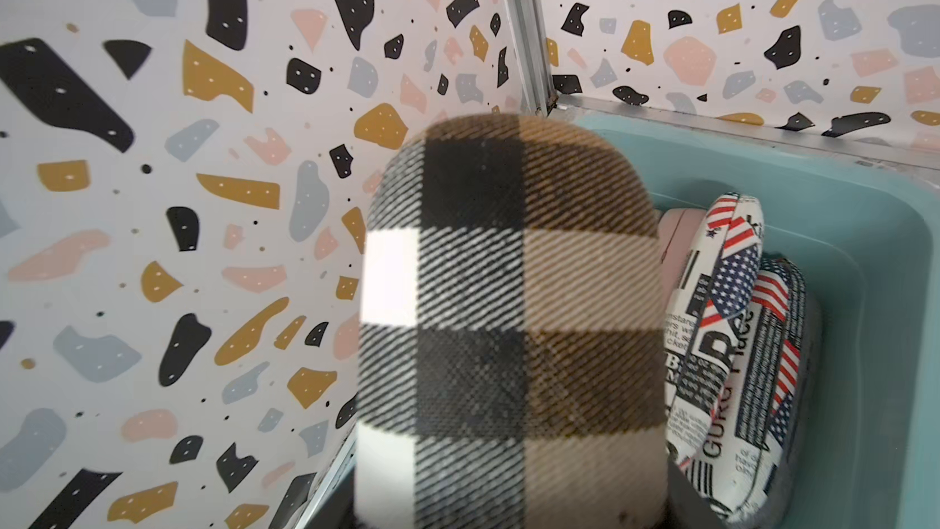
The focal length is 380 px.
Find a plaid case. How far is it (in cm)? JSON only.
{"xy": [512, 469], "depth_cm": 6.0}
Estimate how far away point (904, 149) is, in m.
0.398
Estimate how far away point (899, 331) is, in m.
0.182
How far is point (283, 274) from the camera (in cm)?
32.3
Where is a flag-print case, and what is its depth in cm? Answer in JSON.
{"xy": [710, 296], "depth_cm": 19.9}
